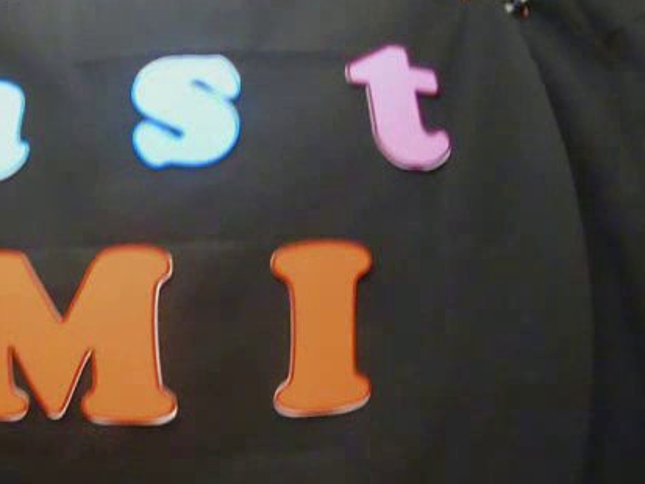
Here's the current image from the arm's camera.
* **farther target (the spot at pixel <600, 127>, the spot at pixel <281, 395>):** The spot at pixel <600, 127>
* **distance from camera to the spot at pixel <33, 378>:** 70.5 cm
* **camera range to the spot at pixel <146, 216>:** 81.7 cm
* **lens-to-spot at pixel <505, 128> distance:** 100.0 cm
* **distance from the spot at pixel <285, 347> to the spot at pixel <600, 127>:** 82.6 cm
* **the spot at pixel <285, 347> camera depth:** 80.0 cm
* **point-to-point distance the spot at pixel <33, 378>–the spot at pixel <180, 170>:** 47.7 cm
